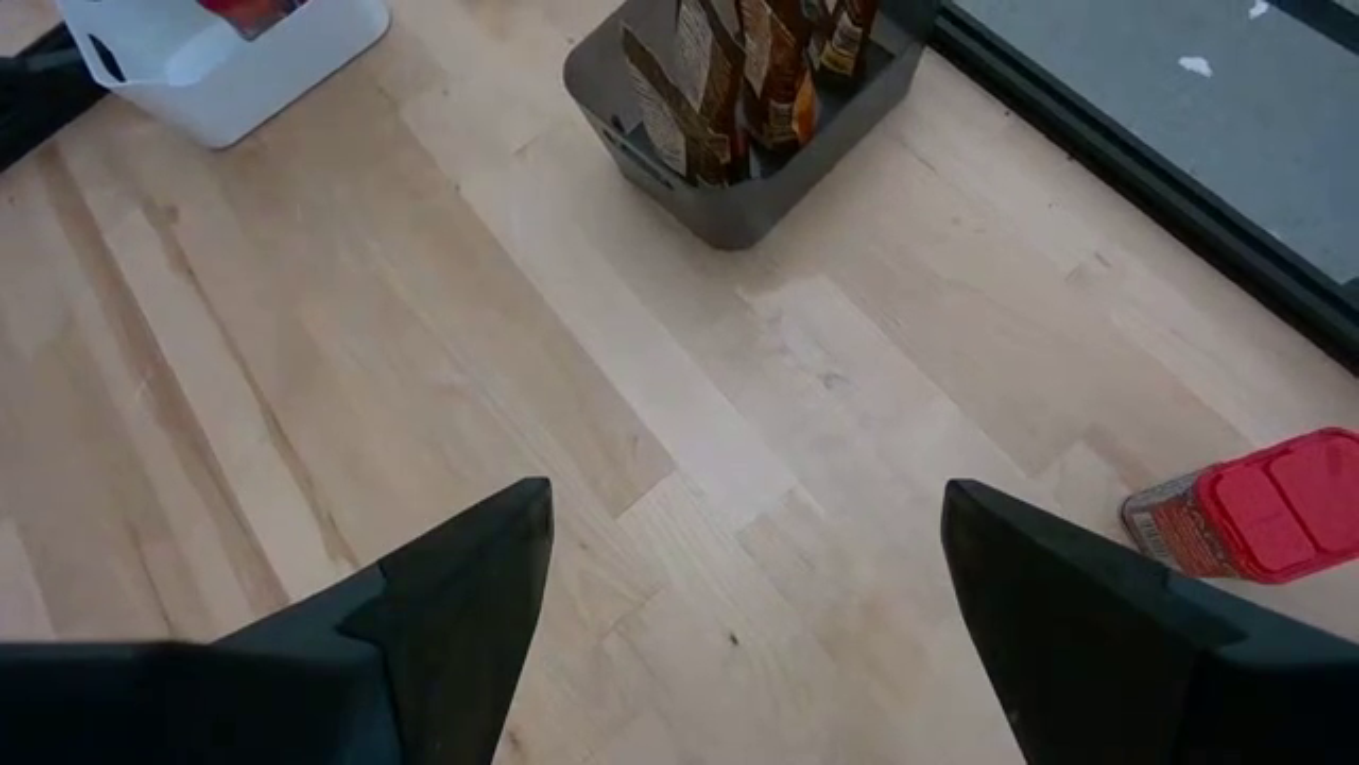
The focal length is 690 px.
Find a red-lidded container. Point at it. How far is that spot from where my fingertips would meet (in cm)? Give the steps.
Where the fingertips would meet: at (748, 503), depth: about 10.9 cm
Red-lidded container: at (1251, 511), depth: about 26.8 cm
Forward = object depth - fingertip depth = 26.8 - 10.9 = 15.9 cm
Right of the fingertips: about 21.4 cm
Down from the fingertips: about 3.1 cm
Straight-line distance = sqrt(forward^2 + right^2 + down^2) = sqrt(15.9^2 + 21.4^2 + 3.1^2) = 26.8 cm
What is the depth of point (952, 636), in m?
0.346
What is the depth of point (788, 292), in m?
0.416
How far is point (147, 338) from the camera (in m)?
0.489
